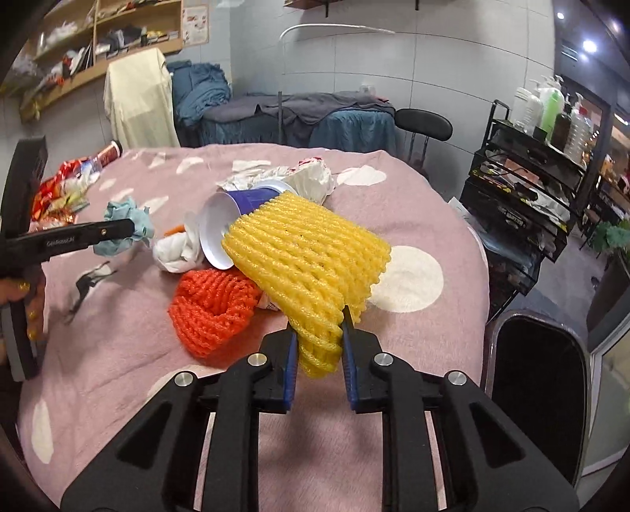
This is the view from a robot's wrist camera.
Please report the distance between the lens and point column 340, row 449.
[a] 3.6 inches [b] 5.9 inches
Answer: [a] 3.6 inches
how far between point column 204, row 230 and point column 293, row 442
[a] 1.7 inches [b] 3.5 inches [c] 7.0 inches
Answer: [c] 7.0 inches
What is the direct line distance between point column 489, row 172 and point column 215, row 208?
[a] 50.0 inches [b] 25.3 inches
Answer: [b] 25.3 inches
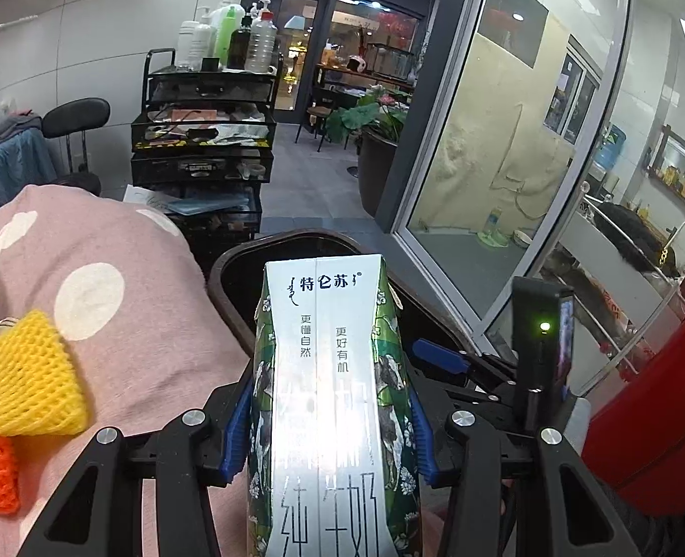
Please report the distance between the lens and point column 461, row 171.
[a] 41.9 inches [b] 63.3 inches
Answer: [b] 63.3 inches
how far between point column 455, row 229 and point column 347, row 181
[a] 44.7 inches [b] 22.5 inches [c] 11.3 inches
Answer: [a] 44.7 inches
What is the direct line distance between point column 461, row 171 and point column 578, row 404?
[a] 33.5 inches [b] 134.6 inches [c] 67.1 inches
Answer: [c] 67.1 inches
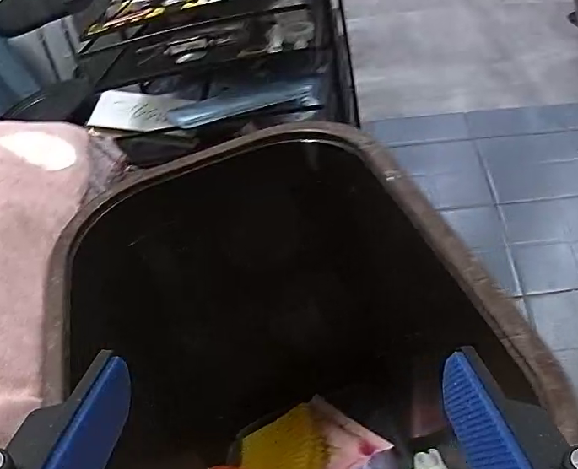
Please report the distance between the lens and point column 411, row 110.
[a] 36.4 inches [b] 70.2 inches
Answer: [b] 70.2 inches
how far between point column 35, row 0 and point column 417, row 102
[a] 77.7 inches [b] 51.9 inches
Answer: [b] 51.9 inches
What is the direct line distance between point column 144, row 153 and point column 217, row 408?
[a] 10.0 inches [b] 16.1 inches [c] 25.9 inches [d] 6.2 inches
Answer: [b] 16.1 inches
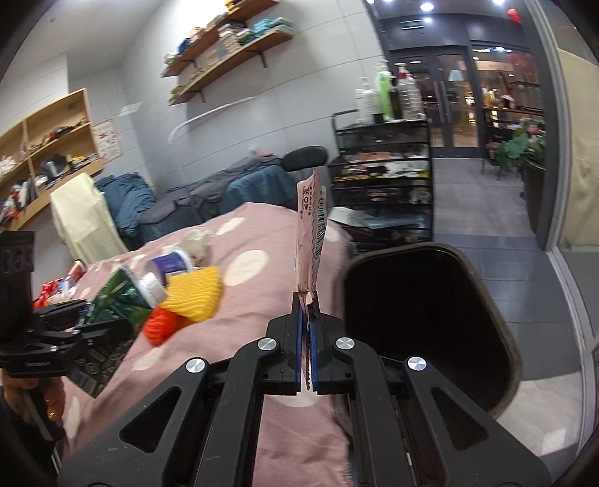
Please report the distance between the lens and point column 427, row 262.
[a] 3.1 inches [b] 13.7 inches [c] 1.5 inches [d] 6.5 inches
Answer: [b] 13.7 inches
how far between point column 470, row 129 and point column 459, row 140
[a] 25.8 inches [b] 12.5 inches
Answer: [b] 12.5 inches
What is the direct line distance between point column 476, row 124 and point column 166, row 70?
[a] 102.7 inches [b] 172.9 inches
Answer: [b] 172.9 inches
